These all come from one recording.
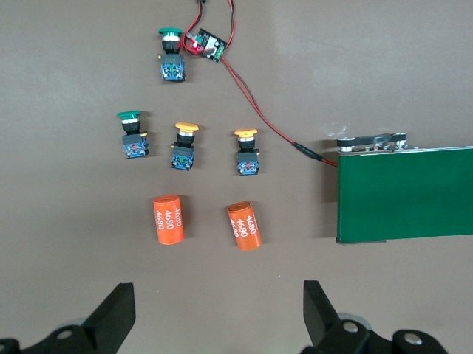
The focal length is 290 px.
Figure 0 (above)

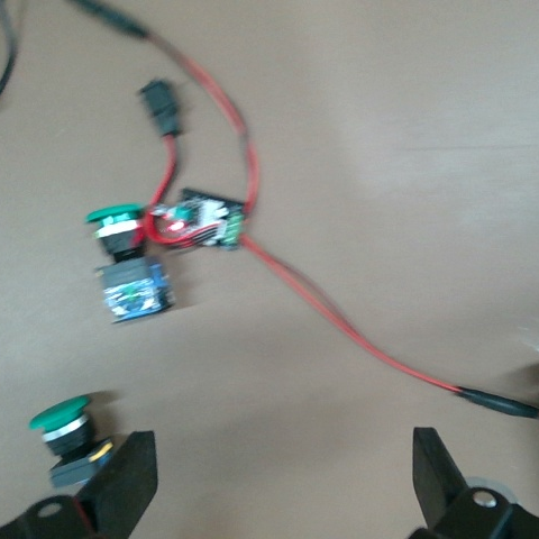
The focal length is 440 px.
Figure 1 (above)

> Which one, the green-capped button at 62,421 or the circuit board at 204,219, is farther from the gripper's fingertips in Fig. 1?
green-capped button
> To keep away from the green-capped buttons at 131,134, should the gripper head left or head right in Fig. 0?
right
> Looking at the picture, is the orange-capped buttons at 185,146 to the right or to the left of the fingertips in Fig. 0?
left
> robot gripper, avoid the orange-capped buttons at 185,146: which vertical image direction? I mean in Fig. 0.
down
